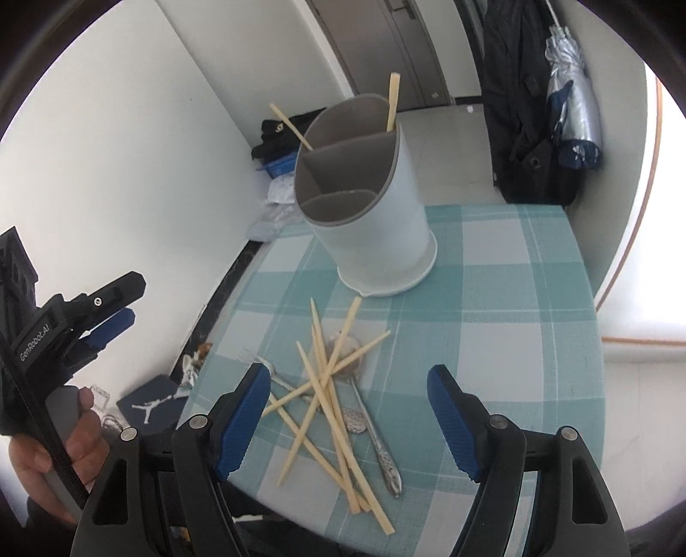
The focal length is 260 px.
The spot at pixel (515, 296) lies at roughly 0.216 m from the camera.
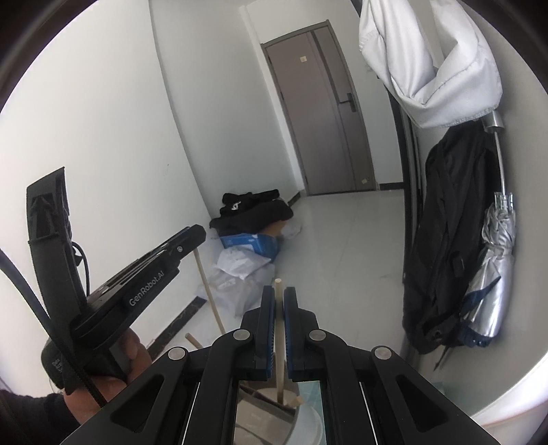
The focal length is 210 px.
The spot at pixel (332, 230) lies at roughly 1.643 m from the camera.
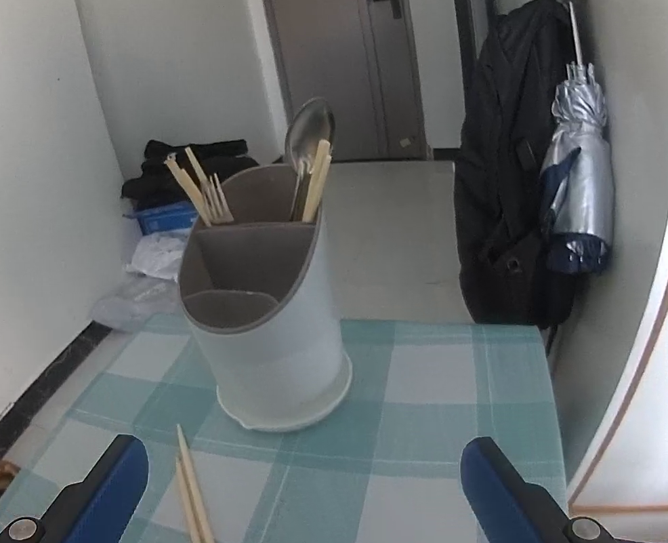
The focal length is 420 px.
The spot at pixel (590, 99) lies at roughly 0.356 m from the camera.
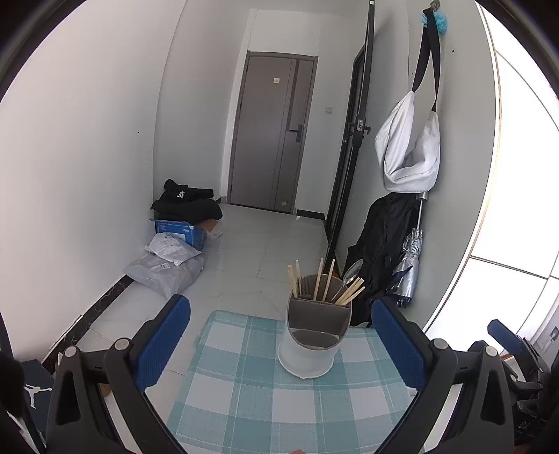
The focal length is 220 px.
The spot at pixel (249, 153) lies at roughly 2.461 m from the camera.
